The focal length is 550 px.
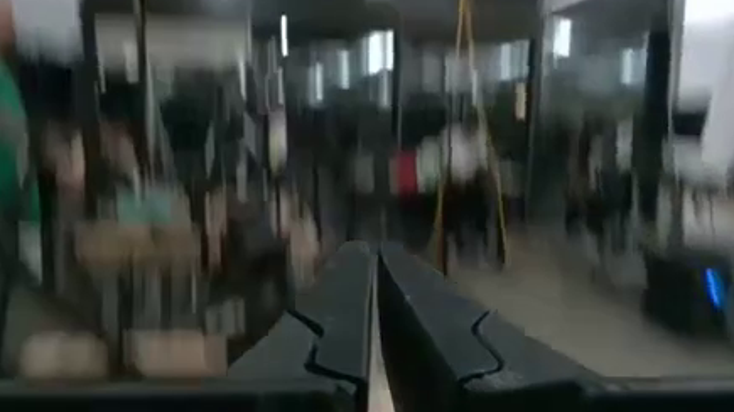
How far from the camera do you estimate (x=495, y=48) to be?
12.520 feet

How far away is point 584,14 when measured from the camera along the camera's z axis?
3.85 metres

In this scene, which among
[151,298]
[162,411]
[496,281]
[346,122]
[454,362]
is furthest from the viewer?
[496,281]

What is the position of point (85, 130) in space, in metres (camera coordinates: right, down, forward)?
(-1.328, -0.353, 2.483)

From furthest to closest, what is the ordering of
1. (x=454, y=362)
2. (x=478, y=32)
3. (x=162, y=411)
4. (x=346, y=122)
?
(x=478, y=32) → (x=346, y=122) → (x=454, y=362) → (x=162, y=411)

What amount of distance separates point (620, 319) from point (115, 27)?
3319 mm

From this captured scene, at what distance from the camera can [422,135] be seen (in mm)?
3721

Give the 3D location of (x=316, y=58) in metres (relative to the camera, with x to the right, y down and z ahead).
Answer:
(-0.321, -0.925, 3.387)

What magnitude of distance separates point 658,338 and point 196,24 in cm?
314.8

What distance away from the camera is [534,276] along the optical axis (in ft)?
13.72

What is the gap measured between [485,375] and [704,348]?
3.63 m

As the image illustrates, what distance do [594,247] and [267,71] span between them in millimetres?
2584

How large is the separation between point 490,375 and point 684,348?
140.32 inches

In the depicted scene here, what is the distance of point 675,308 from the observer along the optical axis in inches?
128.04

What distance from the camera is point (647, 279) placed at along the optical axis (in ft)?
11.38

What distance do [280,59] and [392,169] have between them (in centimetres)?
102.6

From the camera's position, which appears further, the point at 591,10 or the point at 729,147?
the point at 591,10

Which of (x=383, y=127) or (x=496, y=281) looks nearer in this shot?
(x=383, y=127)

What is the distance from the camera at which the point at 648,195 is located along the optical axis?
381.3cm

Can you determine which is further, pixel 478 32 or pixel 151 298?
pixel 478 32

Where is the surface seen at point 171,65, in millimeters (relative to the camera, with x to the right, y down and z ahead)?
(-1082, -778, 2931)

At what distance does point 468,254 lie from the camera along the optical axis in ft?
13.07

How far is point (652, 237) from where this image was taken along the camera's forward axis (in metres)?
3.75
